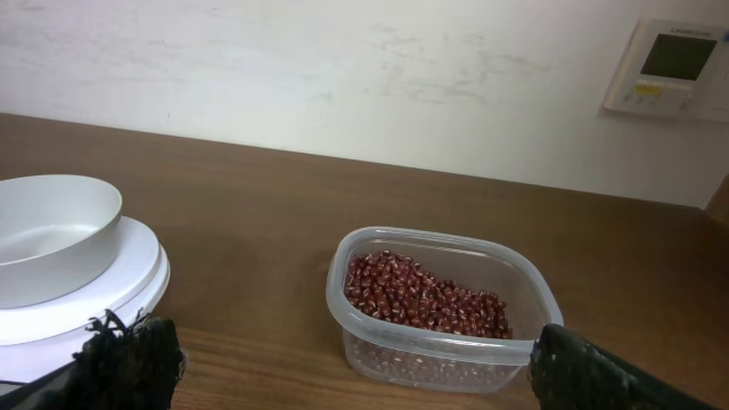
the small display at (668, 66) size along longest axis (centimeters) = 8
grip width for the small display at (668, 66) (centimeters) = 5
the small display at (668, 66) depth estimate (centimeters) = 52
